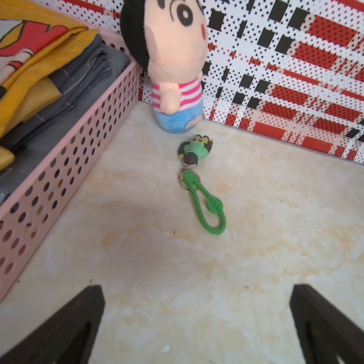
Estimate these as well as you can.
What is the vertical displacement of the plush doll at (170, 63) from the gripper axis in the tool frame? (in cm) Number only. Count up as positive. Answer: +9.4
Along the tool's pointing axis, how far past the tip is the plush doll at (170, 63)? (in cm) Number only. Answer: 20.8
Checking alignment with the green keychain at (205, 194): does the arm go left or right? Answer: right
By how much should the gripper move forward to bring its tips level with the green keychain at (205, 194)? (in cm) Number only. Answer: 17.7
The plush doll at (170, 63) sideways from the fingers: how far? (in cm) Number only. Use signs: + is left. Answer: +3.1
